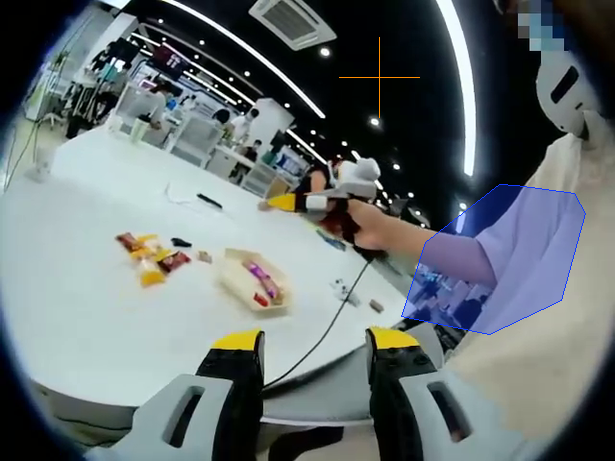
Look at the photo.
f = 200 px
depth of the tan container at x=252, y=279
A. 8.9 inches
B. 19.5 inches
B.
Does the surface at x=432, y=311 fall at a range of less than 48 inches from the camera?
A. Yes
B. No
B.
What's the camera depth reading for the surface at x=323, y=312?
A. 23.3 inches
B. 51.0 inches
A.
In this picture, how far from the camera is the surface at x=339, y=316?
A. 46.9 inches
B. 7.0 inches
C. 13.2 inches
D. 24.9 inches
D.
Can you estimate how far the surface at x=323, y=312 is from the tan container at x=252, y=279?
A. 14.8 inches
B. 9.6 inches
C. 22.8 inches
B.
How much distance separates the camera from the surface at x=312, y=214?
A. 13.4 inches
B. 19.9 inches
A.
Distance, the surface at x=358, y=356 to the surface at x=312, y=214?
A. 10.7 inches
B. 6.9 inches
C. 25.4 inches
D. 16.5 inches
D.
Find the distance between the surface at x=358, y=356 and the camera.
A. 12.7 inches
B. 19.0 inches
B.
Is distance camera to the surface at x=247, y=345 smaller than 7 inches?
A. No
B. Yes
B.
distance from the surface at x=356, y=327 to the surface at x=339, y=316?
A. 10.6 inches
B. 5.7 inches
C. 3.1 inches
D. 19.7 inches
C.
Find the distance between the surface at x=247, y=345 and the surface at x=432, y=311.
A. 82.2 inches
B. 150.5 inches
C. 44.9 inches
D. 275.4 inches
B.
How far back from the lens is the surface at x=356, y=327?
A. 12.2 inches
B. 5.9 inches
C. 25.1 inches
C.
